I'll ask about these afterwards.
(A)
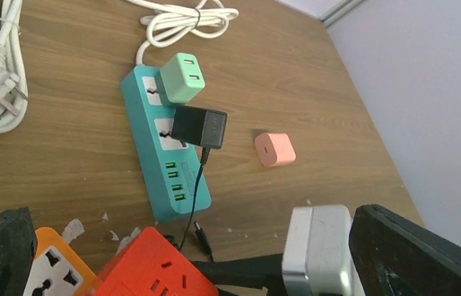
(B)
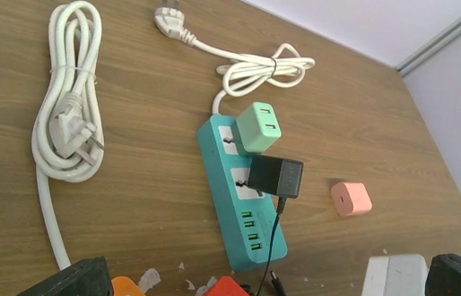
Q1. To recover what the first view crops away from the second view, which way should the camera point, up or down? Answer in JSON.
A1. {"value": "up"}

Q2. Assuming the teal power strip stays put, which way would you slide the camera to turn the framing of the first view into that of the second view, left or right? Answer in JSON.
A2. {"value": "left"}

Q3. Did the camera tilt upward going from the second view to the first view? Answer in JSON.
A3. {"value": "no"}

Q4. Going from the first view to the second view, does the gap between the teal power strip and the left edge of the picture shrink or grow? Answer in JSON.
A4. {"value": "grow"}

